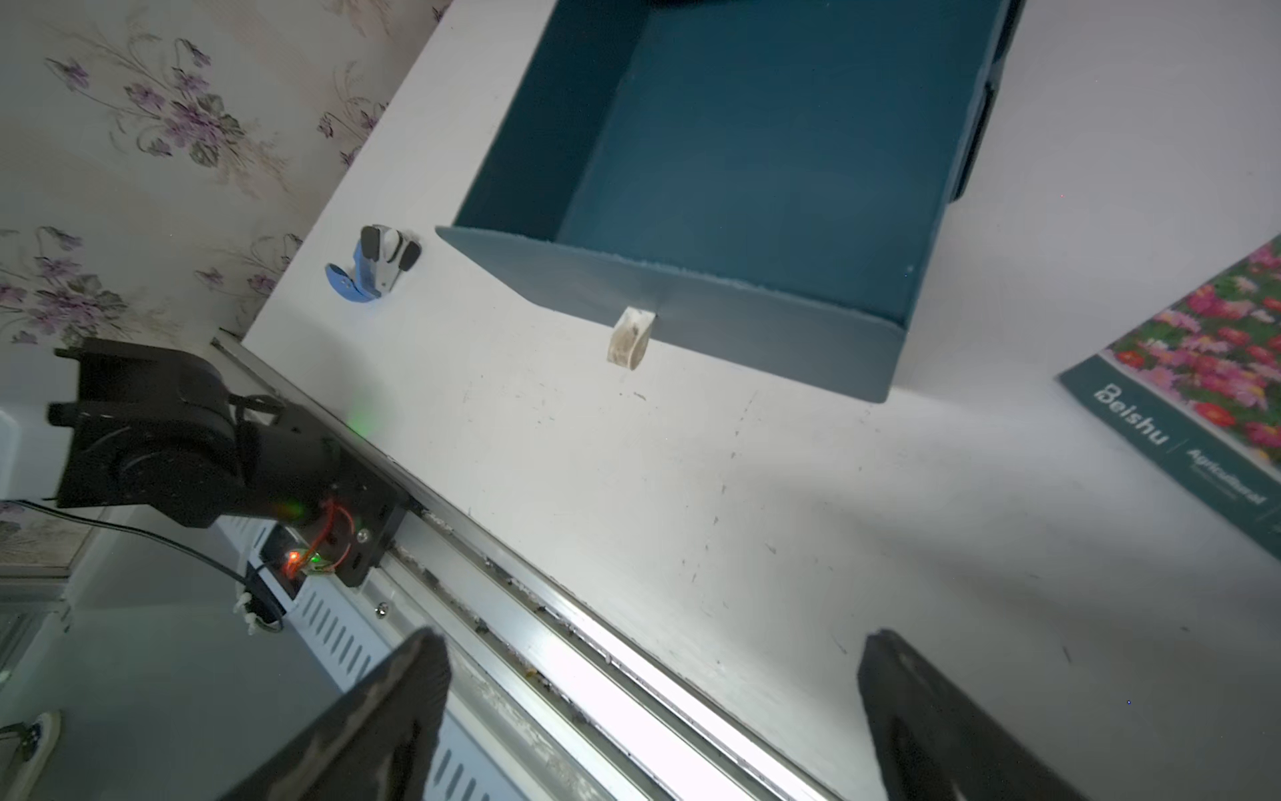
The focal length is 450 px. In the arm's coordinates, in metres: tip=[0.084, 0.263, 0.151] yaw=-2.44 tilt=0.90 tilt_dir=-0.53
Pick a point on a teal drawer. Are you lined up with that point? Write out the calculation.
Teal drawer: at (748, 139)
Where the gripper would land if it went straight down: (758, 617)
Error right in the image ≈ 0.026 m (measured in the arm's xy plane; from this camera angle, the point appears left of the landing spot)
Error up in the image ≈ 0.197 m
Image right, in the arm's axes = (cos(yaw), sin(yaw)) = (cos(-2.44), sin(-2.44)) = (-0.764, -0.645)
Image up, in the arm's axes = (-sin(yaw), cos(yaw)) = (0.645, -0.764)
Move = error right × image right + error up × image up = 0.026 × (-0.764, -0.645) + 0.197 × (0.645, -0.764) = (0.107, -0.167) m
Goal = tip + move = (0.084, 0.263) + (0.107, -0.167) = (0.191, 0.096) m
Length of the move = √(0.107² + (-0.167)²) = 0.198 m
Lined up (within 0.02 m)? 0.198 ≥ 0.02, so no
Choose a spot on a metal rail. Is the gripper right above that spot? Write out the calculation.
Metal rail: at (554, 625)
Where the gripper would land if it went straight down: (758, 617)
Error right in the image ≈ -0.118 m
Error up in the image ≈ -0.008 m
Image right, in the arm's axes = (cos(yaw), sin(yaw)) = (cos(-2.44), sin(-2.44)) = (-0.764, -0.645)
Image up, in the arm's axes = (-sin(yaw), cos(yaw)) = (0.645, -0.764)
Move = error right × image right + error up × image up = -0.118 × (-0.764, -0.645) + (-0.008) × (0.645, -0.764) = (0.085, 0.082) m
Goal = tip + move = (0.084, 0.263) + (0.085, 0.082) = (0.169, 0.345) m
Length of the move = √(0.085² + 0.082²) = 0.118 m
Lined up (within 0.02 m)? 0.118 ≥ 0.02, so no
